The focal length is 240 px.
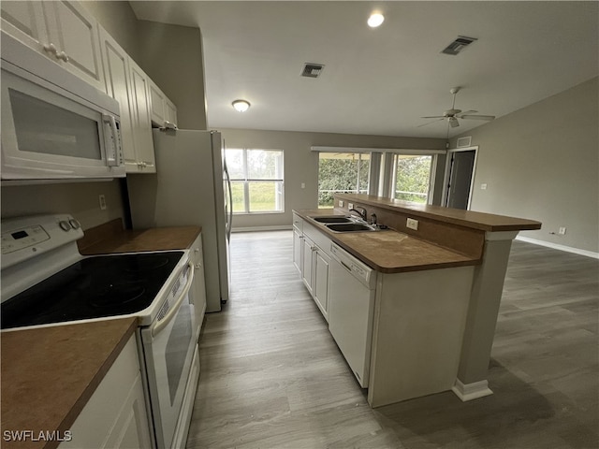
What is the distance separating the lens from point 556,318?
7.86ft

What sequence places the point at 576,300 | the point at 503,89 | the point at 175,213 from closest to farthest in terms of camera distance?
the point at 175,213
the point at 576,300
the point at 503,89

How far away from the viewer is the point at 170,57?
2.75 metres

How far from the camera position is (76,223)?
4.56 feet

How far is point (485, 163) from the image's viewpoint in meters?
6.09

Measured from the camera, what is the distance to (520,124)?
5254 millimetres

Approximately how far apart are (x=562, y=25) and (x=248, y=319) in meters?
4.93

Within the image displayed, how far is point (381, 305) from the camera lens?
1323 mm

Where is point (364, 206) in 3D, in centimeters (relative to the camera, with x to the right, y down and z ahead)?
(73, -21, 274)

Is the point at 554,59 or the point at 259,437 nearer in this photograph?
the point at 259,437

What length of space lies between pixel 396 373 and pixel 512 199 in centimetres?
602

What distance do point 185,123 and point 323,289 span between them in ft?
8.31

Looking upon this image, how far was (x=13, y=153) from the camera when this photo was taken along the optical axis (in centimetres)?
65

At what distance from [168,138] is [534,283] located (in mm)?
4601

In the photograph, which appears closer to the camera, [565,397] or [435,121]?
[565,397]

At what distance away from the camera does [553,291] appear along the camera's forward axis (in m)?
2.95

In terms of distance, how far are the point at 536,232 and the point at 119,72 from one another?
7.18 meters

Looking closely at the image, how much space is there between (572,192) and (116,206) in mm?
7044

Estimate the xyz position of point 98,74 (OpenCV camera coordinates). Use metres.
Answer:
(-1.09, -0.82, 1.32)

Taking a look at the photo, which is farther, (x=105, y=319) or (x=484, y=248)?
(x=484, y=248)

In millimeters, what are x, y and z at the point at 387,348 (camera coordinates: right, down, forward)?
(500, 709, 1388)

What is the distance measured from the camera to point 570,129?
14.7ft

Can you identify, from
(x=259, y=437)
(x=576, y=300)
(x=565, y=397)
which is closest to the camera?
(x=259, y=437)
